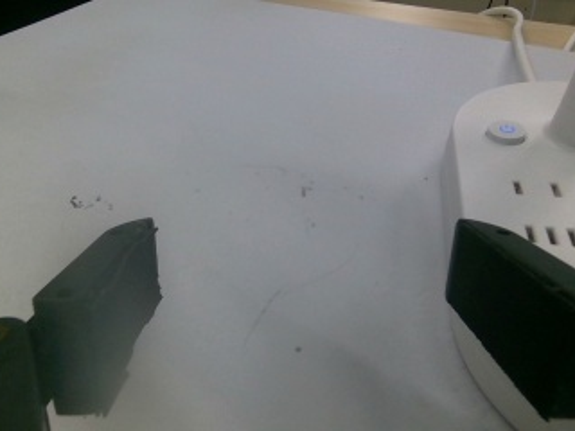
range to the spot at (340, 408) (m) = 0.131
lens-to-spot at (360, 187) distance (m) = 0.206
depth to the spot at (335, 300) (m) = 0.160
nearer the camera, the spot at (142, 404) or the spot at (24, 225) = spot at (142, 404)
the spot at (511, 291) observed depth (m) = 0.077
